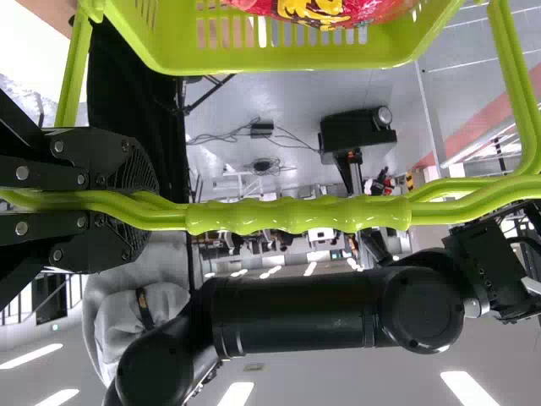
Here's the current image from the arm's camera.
What is the depth value of the surface at (297,218)?
A) 3.9 centimeters
B) 16.9 centimeters
C) 8.2 centimeters
D) 35.0 centimeters
B
whats closer to the camera the surface at (251,205) or the surface at (444,330)
A) the surface at (444,330)
B) the surface at (251,205)
B
camera to the basket handle @ (296,216) distance pls
A) 8.5 centimeters
B) 4.2 centimeters
C) 34.0 centimeters
D) 17.0 centimeters
D
Give the depth of the surface at (374,43) relative to the camera.
A) 128.6 centimeters
B) 84.0 centimeters
C) 35.8 centimeters
D) 54.8 centimeters
C
Is the surface at (325,222) nearer to the camera than the surface at (385,54), or the other way round?
A) the surface at (325,222)
B) the surface at (385,54)
A
From where this photo was taken, how far away is the surface at (157,305)?
A) 53.9 centimeters
B) 13.9 centimeters
C) 106.3 centimeters
D) 27.4 centimeters
C
